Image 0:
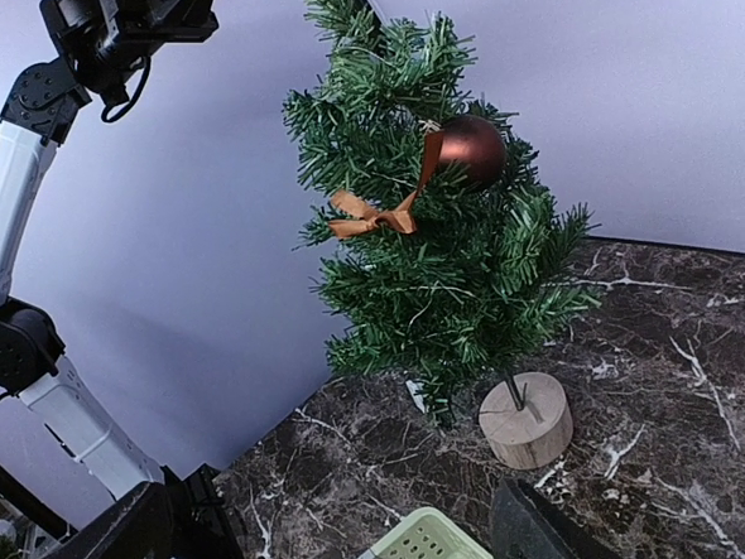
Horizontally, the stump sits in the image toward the right.
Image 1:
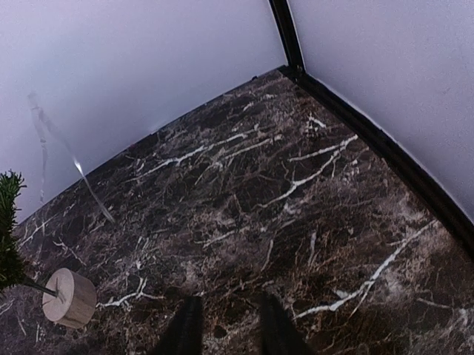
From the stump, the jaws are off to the right as seen in the photo.
